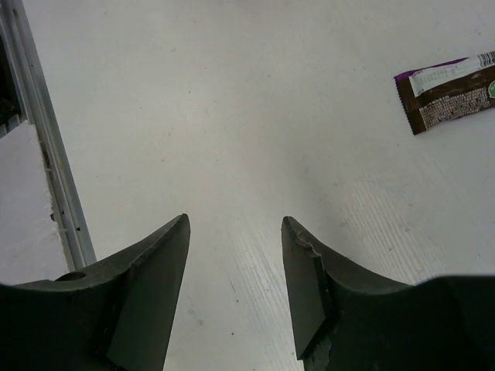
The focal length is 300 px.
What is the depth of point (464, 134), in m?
0.269
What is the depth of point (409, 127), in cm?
28.5
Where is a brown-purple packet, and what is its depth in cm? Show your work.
Pixel: (454, 89)
Opposite edges: (443, 63), (461, 117)
Apparent size = √((461 - 443)² + (117 - 63)²) = 57 px
Physical size ≈ 5.1 cm
Depth = focal length · physical size / apparent size = 300 · 5.1 / 57 = 26.8 cm
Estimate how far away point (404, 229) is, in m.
0.274
